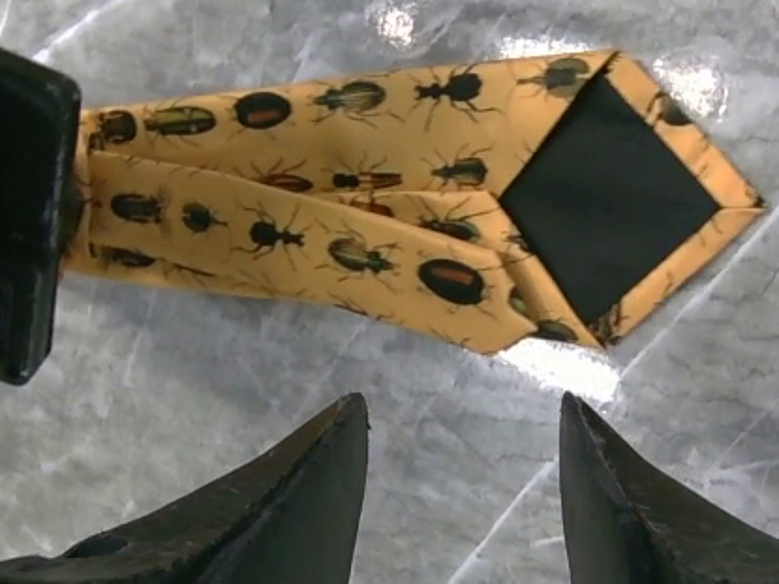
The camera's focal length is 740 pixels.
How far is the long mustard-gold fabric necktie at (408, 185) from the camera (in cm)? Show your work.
Physical size ~ 7.8 cm
Edge pixels: (398, 72), (423, 330)
Size in the image = sqrt((423 - 398)**2 + (330 - 72)**2) = 259 px
Depth = focal length * physical size / size in the image = 740 * 7.8 / 259 = 22.3 cm
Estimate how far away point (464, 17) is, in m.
0.214
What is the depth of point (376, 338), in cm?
24.3
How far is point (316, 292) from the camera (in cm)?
23.9
